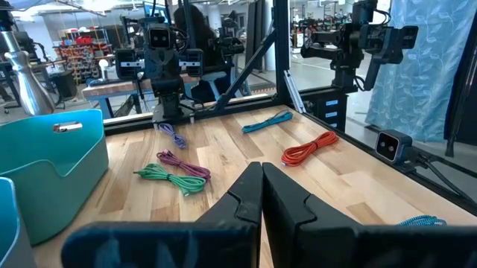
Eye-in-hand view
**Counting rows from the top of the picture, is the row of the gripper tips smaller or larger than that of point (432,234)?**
smaller

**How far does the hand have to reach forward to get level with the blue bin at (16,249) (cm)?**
8.2 cm

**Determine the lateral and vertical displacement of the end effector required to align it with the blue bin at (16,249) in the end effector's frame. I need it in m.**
0.226 m left, 0.125 m down

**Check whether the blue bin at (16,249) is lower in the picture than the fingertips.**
yes

